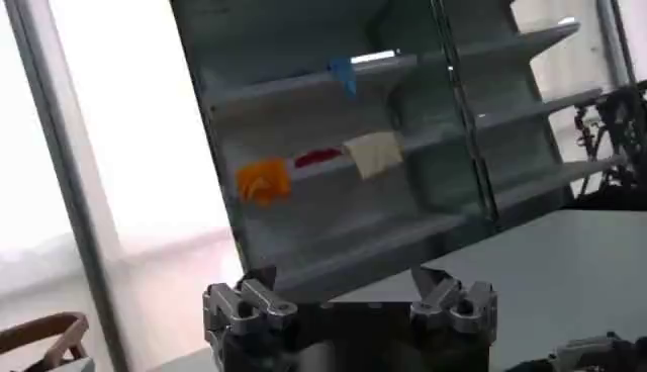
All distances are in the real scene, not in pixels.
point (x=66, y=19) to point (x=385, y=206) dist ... 1.792 meters
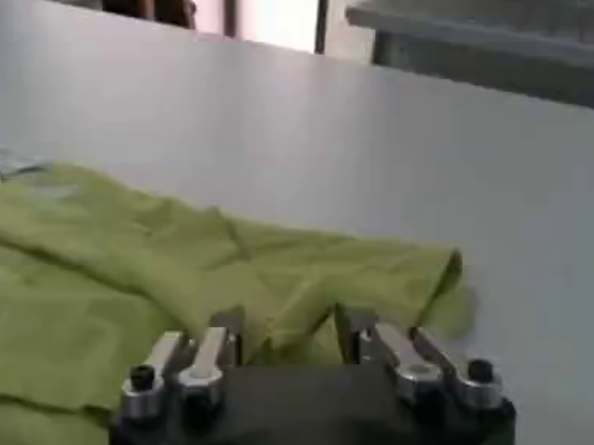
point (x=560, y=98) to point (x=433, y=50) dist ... 0.353 meters
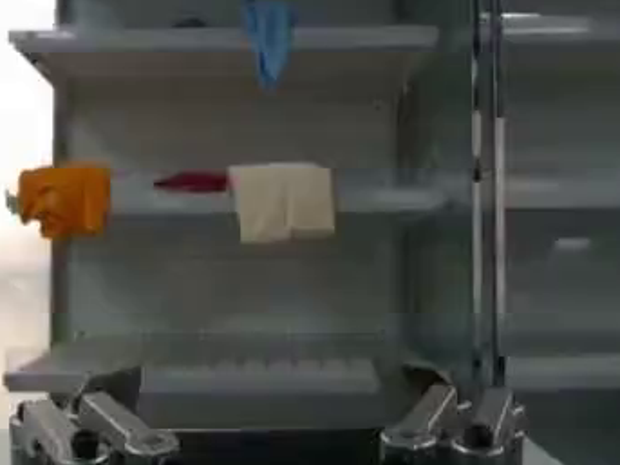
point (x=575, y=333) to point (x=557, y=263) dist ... 0.177 meters
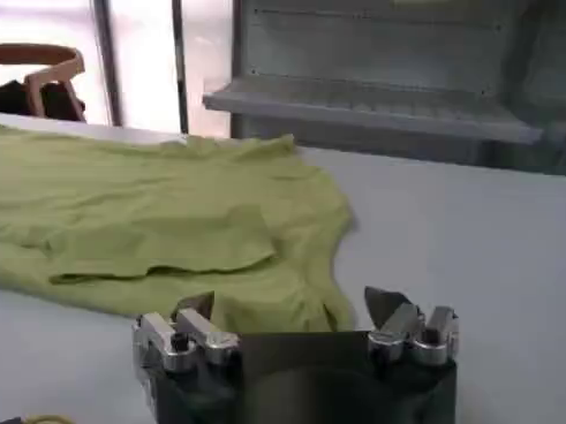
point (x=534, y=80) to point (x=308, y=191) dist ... 1.060 meters
